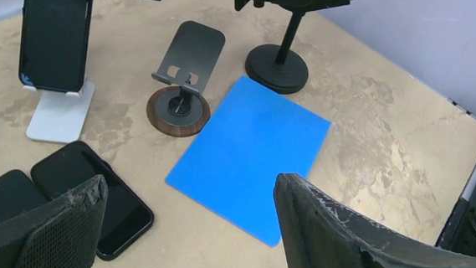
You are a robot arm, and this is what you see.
Which side edge, left or right, could the phone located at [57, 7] reach with the shorter sideways trip? Answer: Left.
To group a napkin with the phone, which side of the photo, right or left, should it be placed on? Answer: Left.
